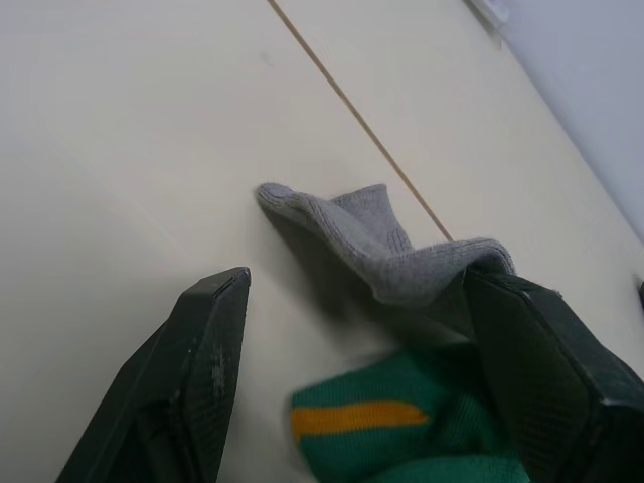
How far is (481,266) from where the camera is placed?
0.291 ft

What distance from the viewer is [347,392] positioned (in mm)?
109

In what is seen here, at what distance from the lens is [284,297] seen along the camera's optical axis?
0.425 feet

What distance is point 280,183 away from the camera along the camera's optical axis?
152mm

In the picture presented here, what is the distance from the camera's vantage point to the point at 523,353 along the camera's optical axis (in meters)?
0.070

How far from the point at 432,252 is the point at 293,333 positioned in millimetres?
58

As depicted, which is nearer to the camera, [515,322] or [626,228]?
[515,322]

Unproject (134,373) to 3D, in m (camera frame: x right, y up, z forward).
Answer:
(-0.029, -0.021, 0.060)

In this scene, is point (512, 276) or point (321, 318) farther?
point (321, 318)

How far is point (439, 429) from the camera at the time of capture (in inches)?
4.52

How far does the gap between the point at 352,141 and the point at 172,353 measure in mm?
163

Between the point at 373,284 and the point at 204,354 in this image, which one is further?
the point at 373,284

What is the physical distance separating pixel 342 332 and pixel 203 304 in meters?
0.075

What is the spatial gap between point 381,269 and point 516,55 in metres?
0.597

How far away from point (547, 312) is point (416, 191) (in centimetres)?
16.0

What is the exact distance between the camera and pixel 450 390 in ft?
0.399

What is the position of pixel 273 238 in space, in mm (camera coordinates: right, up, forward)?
(-17, -1, 137)

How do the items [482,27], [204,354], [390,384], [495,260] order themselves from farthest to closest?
[482,27] → [390,384] → [495,260] → [204,354]

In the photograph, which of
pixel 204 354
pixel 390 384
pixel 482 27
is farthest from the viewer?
pixel 482 27

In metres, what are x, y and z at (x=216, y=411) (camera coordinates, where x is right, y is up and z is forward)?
(-0.018, -0.030, 0.068)

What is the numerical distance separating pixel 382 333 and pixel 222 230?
0.070 meters

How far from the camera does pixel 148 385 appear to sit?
0.057m

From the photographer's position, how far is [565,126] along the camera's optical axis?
1.870ft
